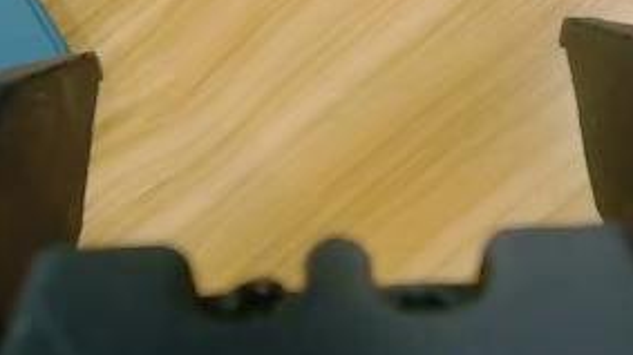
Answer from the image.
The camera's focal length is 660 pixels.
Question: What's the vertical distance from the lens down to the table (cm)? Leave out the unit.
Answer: 29.4

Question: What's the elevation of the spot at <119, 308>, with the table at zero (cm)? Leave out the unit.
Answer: 24.1

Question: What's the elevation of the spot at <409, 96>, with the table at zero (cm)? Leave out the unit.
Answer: 0.0

